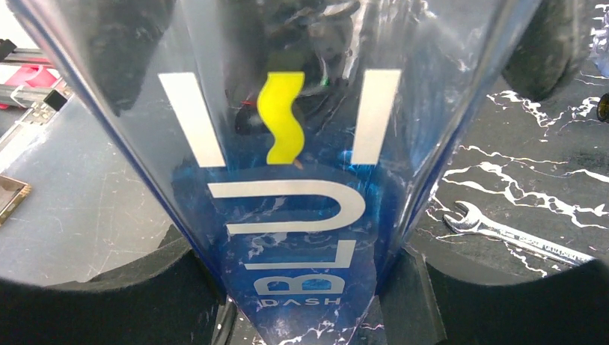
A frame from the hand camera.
<question>From the viewpoint of this shot, is the spot at pixel <0, 229> under 94 centimeters away? Reply YES or NO.</question>
<answer>YES</answer>
<question>From the viewpoint of this shot, is the spot at pixel <470, 257> under 39 centimeters away? Reply YES or NO.</question>
<answer>YES</answer>
<question>From the viewpoint of this shot, is the spot at pixel <322, 212> under 4 centimeters away? Reply YES or NO.</question>
<answer>NO</answer>
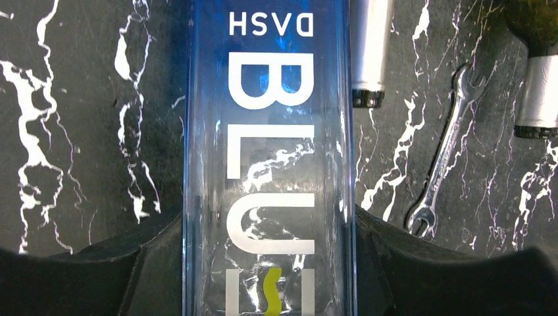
<question>From the viewpoint of this shot, is the spot at pixel <132, 170> under 48 centimeters away? Reply YES or NO.</question>
<answer>YES</answer>
<question>From the viewpoint of this shot, is the spot at pixel <413, 207> under 15 centimeters away? Reply YES or NO.</question>
<answer>NO</answer>
<question>From the viewpoint of this shot, is the spot at pixel <95, 45> under 10 centimeters away? Reply YES or NO.</question>
<answer>NO</answer>
